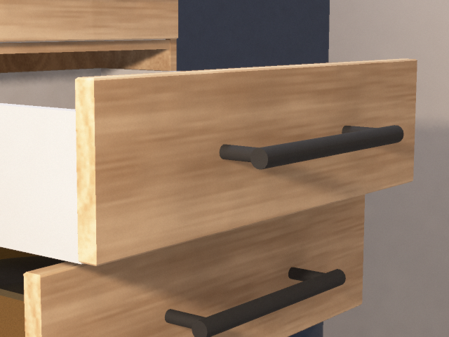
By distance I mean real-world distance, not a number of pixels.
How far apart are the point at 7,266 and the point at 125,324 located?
0.932 feet

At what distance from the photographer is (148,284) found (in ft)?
1.782

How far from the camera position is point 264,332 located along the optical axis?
2.093 feet

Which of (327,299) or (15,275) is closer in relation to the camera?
(327,299)

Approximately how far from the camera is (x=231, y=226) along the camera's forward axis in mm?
534

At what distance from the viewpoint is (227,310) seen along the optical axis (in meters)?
0.552

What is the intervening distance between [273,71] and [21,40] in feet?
0.713

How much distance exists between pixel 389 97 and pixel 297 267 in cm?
12.9

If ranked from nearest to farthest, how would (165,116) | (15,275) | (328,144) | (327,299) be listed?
(165,116) < (328,144) < (327,299) < (15,275)

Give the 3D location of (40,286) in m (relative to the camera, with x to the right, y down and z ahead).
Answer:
(-0.089, 0.057, 0.480)

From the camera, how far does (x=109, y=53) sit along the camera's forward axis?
0.871 meters

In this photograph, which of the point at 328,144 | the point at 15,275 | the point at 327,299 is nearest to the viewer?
the point at 328,144

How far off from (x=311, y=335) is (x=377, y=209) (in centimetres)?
268.8

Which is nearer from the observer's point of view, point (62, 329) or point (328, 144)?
point (62, 329)

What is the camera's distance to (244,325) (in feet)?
2.032

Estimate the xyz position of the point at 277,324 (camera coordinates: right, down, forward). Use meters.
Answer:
(0.035, 0.102, 0.649)

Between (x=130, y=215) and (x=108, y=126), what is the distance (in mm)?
46

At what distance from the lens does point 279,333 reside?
652 mm

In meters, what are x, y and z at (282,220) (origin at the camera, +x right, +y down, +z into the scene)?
(0.037, 0.033, 0.642)

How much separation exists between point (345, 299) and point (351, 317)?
0.656m

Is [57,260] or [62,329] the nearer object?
[62,329]

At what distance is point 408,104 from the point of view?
26.91 inches

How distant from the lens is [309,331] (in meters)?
3.945
